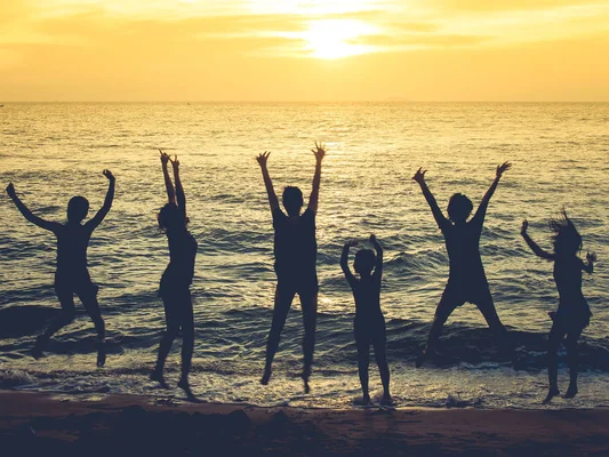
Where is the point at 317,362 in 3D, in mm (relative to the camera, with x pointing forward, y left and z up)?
(10092, -192, -2049)

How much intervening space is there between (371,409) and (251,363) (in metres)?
3.00

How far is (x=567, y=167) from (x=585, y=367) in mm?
32830

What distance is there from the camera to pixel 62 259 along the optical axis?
25.1 feet

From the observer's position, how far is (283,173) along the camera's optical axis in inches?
1520

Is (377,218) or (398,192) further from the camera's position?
(398,192)

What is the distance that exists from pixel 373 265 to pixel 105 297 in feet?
27.1

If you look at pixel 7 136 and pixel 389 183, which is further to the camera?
pixel 7 136

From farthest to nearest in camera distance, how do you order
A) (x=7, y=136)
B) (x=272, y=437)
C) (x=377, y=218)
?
(x=7, y=136)
(x=377, y=218)
(x=272, y=437)

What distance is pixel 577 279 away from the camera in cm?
719

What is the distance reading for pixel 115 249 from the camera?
18.4m

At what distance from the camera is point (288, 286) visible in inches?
288

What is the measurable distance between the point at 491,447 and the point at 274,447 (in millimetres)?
2017

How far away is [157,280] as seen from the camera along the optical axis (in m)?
15.1

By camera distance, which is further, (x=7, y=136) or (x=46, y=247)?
(x=7, y=136)

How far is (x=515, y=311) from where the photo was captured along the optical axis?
12.8m

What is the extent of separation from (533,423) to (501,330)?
1024mm

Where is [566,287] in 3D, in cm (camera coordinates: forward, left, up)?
(719, -285, -64)

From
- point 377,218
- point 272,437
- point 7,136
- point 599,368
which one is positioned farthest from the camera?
point 7,136

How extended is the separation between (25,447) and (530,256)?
14.6 metres

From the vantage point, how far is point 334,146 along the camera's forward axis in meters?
63.9

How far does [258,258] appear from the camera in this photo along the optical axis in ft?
58.3

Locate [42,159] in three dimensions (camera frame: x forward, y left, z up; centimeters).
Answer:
(4470, 1762, 465)
